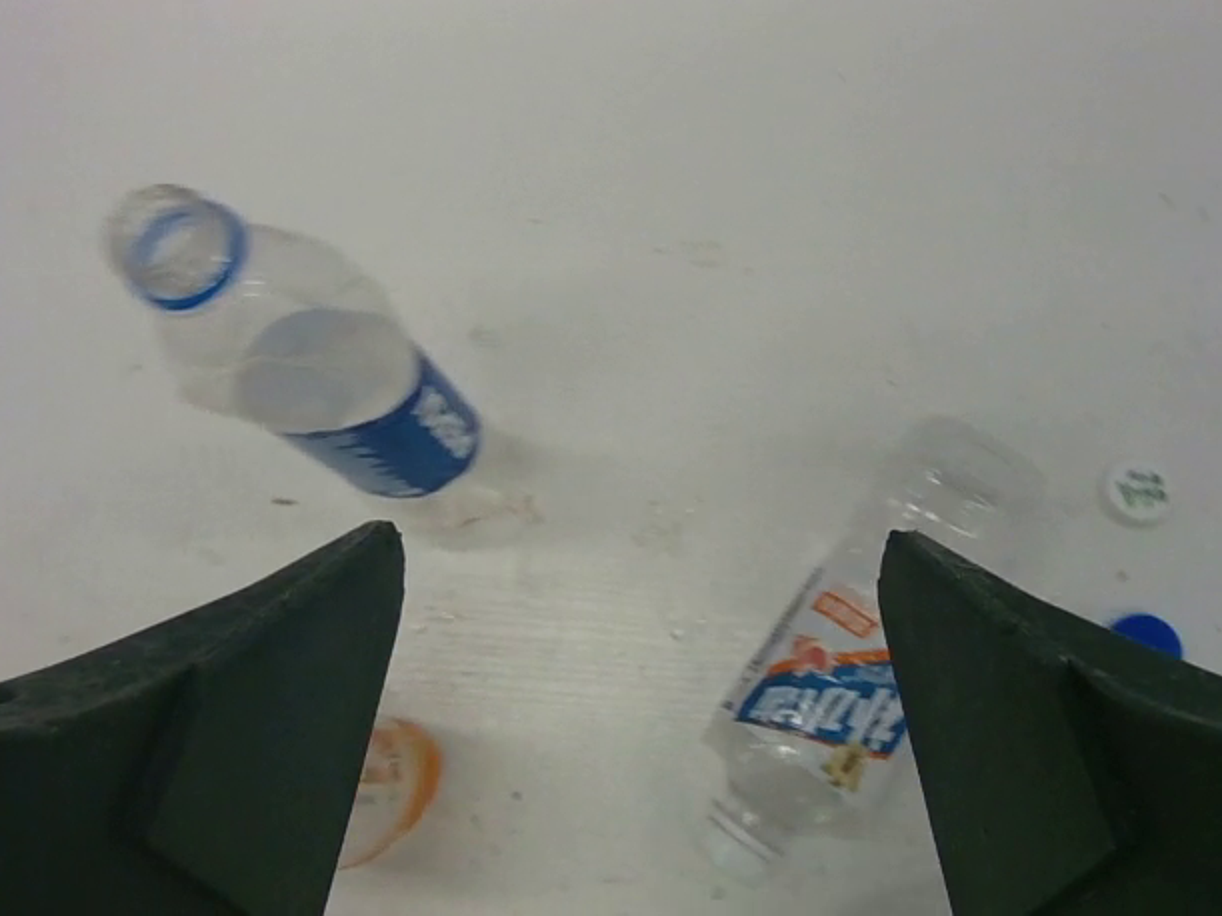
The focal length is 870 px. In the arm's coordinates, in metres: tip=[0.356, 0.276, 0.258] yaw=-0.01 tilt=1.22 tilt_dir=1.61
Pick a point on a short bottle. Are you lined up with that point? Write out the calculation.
Short bottle: pixel (813, 709)
Where the gripper would land if it went straight down: (715, 665)
Gap right in the picture ≈ 0.038 m
Gap up in the picture ≈ -0.022 m
Picture right, in the arm's axes = (cos(yaw), sin(yaw)) = (cos(-0.01), sin(-0.01)) = (1.000, -0.010)
Picture up, in the arm's axes = (-sin(yaw), cos(yaw)) = (0.010, 1.000)
Move = gap right × picture right + gap up × picture up = 0.038 × (1.000, -0.010) + (-0.022) × (0.010, 1.000) = (0.038, -0.022) m
Goal = tip + move = (0.356, 0.276) + (0.038, -0.022) = (0.394, 0.254) m
Distance to move = √(0.038² + (-0.022)²) = 0.044 m
Lined up (within 0.02 m)? 0.044 ≥ 0.02, so no
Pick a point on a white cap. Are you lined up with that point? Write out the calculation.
White cap: pixel (1139, 491)
Where the gripper would land if it went straight down: (715, 665)
Gap right in the picture ≈ 0.192 m
Gap up in the picture ≈ 0.074 m
Picture right, in the arm's axes = (cos(yaw), sin(yaw)) = (cos(-0.01), sin(-0.01)) = (1.000, -0.010)
Picture up, in the arm's axes = (-sin(yaw), cos(yaw)) = (0.010, 1.000)
Move = gap right × picture right + gap up × picture up = 0.192 × (1.000, -0.010) + 0.074 × (0.010, 1.000) = (0.193, 0.072) m
Goal = tip + move = (0.356, 0.276) + (0.193, 0.072) = (0.549, 0.348) m
Distance to move = √(0.193² + 0.072²) = 0.206 m
Lined up (within 0.02 m)? 0.206 ≥ 0.02, so no
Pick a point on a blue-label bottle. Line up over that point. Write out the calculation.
Blue-label bottle: pixel (315, 367)
Where the gripper would land if it went straight down: (715, 665)
Gap right in the picture ≈ -0.109 m
Gap up in the picture ≈ 0.072 m
Picture right, in the arm's axes = (cos(yaw), sin(yaw)) = (cos(-0.01), sin(-0.01)) = (1.000, -0.010)
Picture up, in the arm's axes = (-sin(yaw), cos(yaw)) = (0.010, 1.000)
Move = gap right × picture right + gap up × picture up = -0.109 × (1.000, -0.010) + 0.072 × (0.010, 1.000) = (-0.108, 0.073) m
Goal = tip + move = (0.356, 0.276) + (-0.108, 0.073) = (0.248, 0.349) m
Distance to move = √((-0.108)² + 0.073²) = 0.130 m
Lined up already (within 0.02 m)? 0.130 ≥ 0.02, so no
